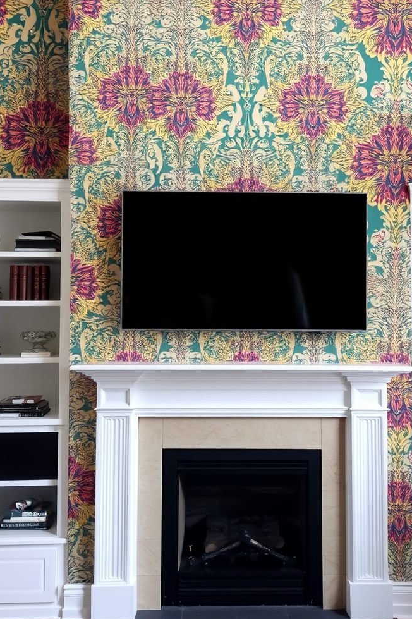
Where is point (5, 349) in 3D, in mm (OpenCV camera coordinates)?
(-1029, 205, 3637)

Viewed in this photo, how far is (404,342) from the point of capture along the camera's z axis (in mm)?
3283

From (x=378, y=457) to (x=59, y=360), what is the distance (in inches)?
61.7

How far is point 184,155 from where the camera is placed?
10.8 feet

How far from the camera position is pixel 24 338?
11.3ft

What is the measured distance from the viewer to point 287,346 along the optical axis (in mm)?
3293

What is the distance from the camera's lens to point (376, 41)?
10.8 ft

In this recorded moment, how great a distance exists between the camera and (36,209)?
3.53m

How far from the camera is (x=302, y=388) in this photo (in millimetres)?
3250

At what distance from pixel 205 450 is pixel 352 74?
1938mm

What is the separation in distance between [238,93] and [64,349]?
4.86 ft

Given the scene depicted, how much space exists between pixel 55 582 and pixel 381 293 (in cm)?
203

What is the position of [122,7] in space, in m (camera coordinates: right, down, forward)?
(-0.40, -1.45, 3.30)

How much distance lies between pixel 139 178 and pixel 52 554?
1793mm

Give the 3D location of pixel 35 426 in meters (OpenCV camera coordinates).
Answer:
(-0.80, 0.55, 3.33)

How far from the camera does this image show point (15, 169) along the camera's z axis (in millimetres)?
3588

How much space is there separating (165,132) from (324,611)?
7.71 ft

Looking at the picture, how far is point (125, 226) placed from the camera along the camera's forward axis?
319 cm
